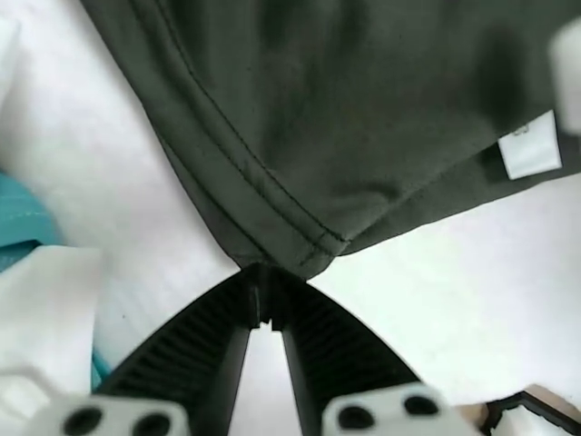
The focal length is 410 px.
**Question:** The white label at column 528, row 146 is how far from the camera? Tell me briefly.
**Answer:** Maybe 0.134 m.

**Question:** Is the spot at pixel column 360, row 223 at a shallower depth than the spot at pixel column 84, row 403? Write 1 for yes and 0 for no.
**Answer:** 0

**Question:** What distance separates the spot at pixel column 526, row 23 from the camera? Tell me briefly.
**Answer:** 0.121 m, roughly.

**Question:** What's the range from the camera to the spot at pixel column 27, row 180? Answer in a sentence.
**Answer:** I'd estimate 0.140 m.

**Question:** From this vantage point, how far off is the spot at pixel column 129, row 312? Tell me briefly.
**Answer:** Approximately 0.167 m.

**Question:** What is the depth value of the spot at pixel column 538, row 213? Tell me briefly.
**Answer:** Looks like 0.153 m.

